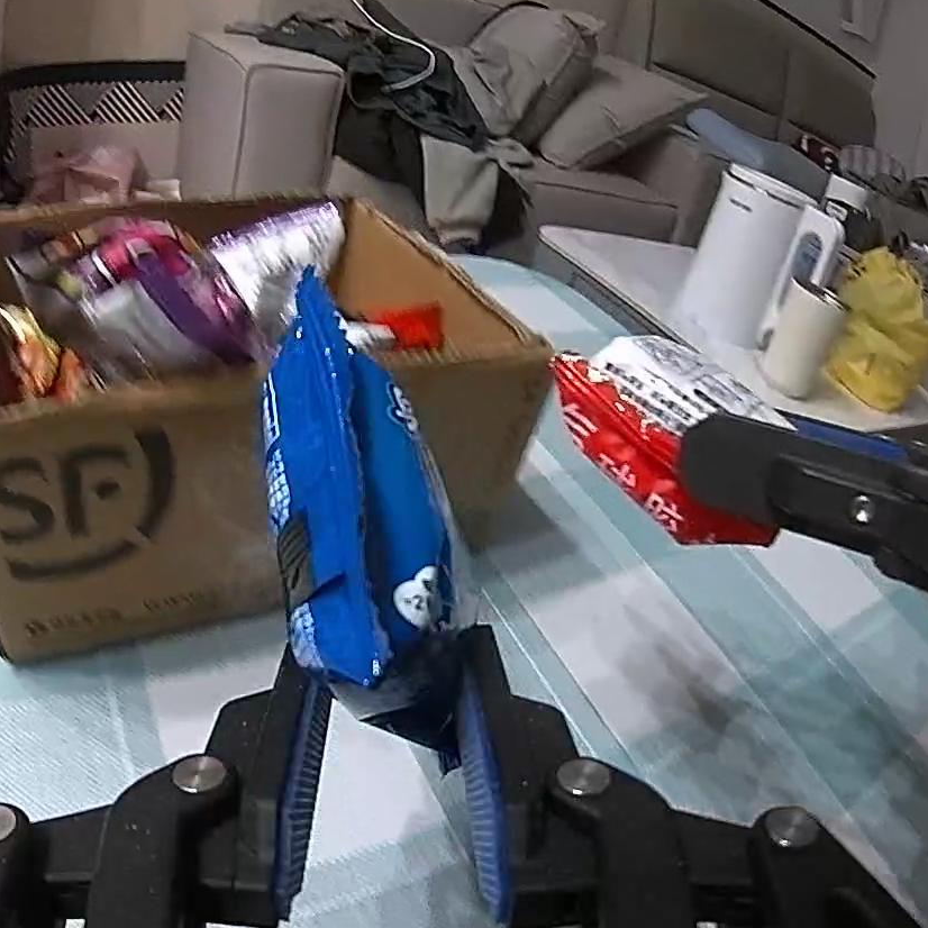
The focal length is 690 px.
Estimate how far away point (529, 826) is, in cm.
7.1
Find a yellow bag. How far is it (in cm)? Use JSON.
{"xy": [889, 339], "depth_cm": 96.2}
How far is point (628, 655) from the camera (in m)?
0.31
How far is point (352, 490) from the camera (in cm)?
10.5
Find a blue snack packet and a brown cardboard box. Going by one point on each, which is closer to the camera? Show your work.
Blue snack packet: at (357, 507), depth: about 10.4 cm
Brown cardboard box: at (108, 517), depth: about 22.0 cm
Compare the depths: 10.4 < 22.0
Answer: blue snack packet
